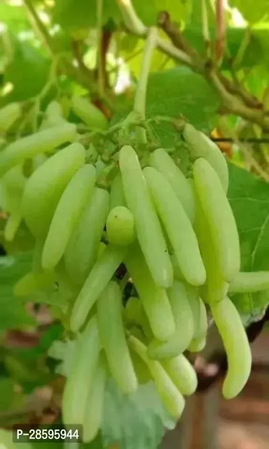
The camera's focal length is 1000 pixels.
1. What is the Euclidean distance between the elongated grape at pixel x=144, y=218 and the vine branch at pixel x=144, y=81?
6.7 cm
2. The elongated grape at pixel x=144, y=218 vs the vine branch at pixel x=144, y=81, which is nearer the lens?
the elongated grape
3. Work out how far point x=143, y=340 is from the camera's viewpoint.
32.4 cm
